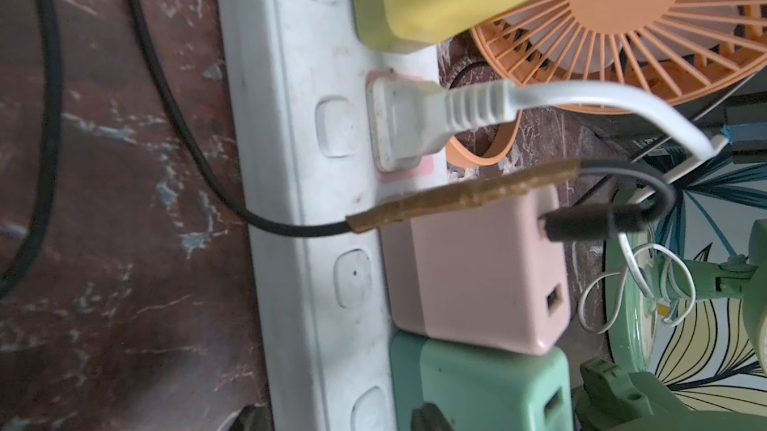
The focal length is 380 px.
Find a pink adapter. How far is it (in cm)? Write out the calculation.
Position in the image: (473, 265)
Edge pixels: (388, 289), (565, 267)
Apparent span = sqrt((565 - 388)^2 + (289 - 267)^2) = 178 px
Real span ≈ 4.9 cm
Distance = focal length * real span / apparent span = 380 * 4.9 / 178 = 10.5 cm
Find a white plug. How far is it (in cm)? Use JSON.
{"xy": [420, 111], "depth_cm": 10.9}
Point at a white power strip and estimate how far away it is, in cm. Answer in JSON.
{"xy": [299, 62], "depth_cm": 10.4}
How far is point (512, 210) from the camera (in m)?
0.091
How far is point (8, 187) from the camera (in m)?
0.085
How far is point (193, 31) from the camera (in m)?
0.114
